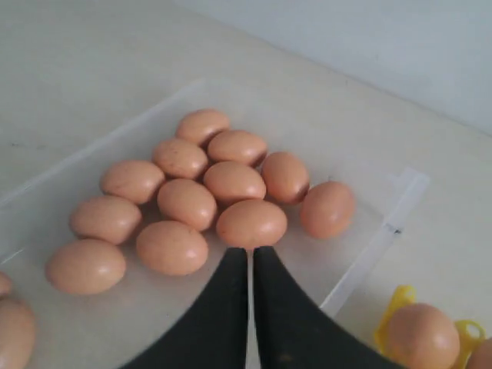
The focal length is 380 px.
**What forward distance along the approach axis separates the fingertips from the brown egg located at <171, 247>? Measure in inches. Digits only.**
5.7

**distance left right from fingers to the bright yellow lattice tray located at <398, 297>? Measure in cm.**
3.2 to the right

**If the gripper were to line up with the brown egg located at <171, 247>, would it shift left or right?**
left

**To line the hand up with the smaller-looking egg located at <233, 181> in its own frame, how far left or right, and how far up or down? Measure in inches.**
0.4 to the left, 2.0 down

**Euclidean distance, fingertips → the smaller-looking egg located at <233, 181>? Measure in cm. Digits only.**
21.2

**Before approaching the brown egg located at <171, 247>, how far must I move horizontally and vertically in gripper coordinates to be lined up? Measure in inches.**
2.1 to the left, 3.2 down

